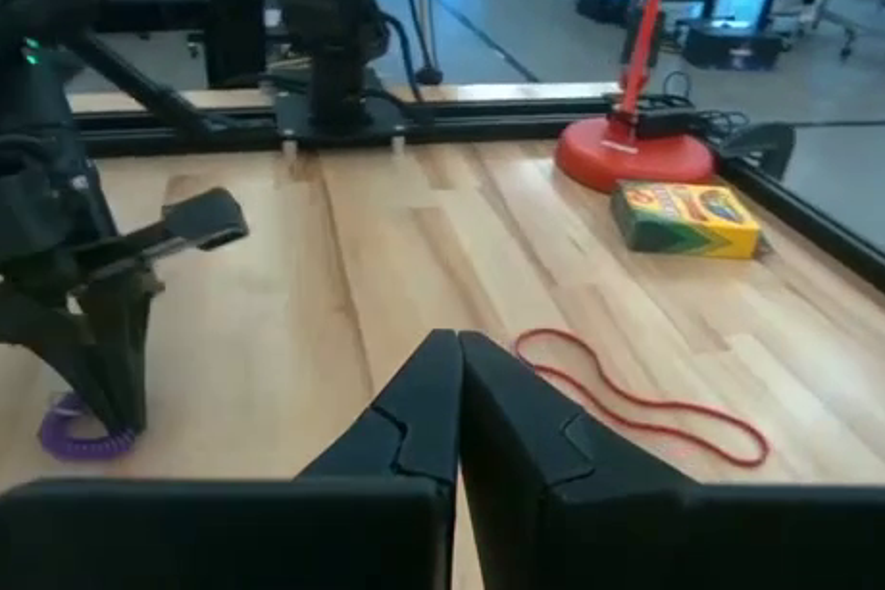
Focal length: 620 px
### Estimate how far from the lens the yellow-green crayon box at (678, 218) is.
48.0 centimeters.

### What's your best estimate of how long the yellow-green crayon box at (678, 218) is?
10.6 centimeters.

